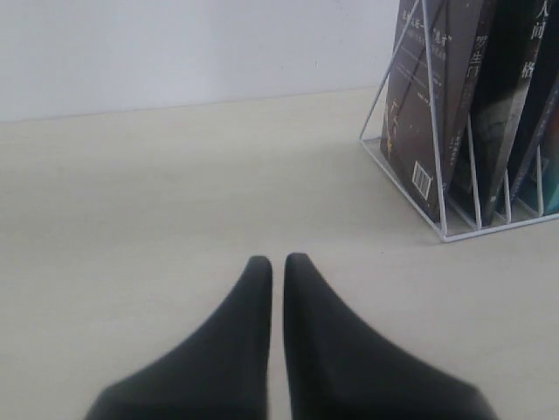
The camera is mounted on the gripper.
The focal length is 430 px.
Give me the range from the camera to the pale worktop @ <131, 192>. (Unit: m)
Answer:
The pale worktop @ <131, 192> appears at a camera distance of 0.488 m.
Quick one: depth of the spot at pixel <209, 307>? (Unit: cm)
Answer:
The spot at pixel <209, 307> lies at roughly 34.6 cm from the camera.
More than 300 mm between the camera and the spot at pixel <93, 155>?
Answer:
Yes.
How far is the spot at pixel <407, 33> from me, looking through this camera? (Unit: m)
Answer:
Relative to the camera, the spot at pixel <407, 33> sits at a depth of 0.428 m.
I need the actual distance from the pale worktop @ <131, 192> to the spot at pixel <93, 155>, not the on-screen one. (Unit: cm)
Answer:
The estimated distance from the spot at pixel <93, 155> to the pale worktop @ <131, 192> is 11.7 cm.
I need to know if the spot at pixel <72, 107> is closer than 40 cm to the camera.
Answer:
No.
